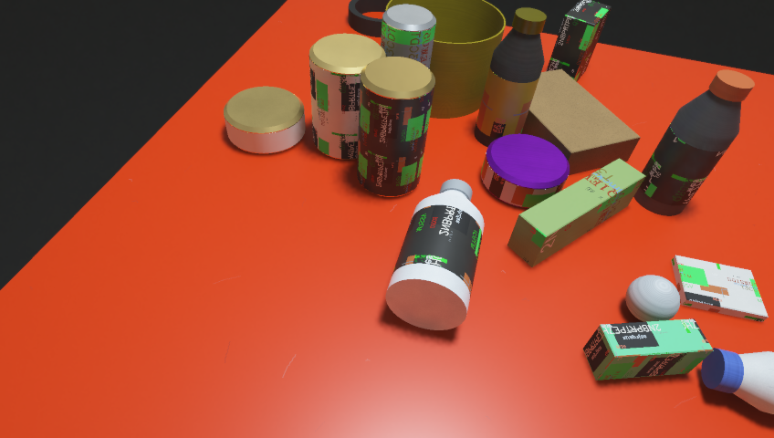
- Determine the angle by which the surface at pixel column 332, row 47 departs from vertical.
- 90 deg
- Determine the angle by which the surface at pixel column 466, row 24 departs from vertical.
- 0 deg
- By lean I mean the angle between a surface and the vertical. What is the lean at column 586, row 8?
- 90 deg
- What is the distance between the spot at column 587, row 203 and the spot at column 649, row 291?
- 95 millimeters
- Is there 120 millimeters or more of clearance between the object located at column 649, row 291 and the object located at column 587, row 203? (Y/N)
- N
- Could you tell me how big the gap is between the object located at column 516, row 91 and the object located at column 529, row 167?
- 12 millimeters
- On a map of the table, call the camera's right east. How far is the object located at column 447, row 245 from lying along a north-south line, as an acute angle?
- 11 deg
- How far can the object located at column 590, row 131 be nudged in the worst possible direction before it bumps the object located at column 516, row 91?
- 4 millimeters
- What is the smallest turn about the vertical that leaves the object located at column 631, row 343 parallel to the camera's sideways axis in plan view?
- 6 deg
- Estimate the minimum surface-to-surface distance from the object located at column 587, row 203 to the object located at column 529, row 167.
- 13 millimeters
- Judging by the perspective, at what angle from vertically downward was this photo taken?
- 43 deg
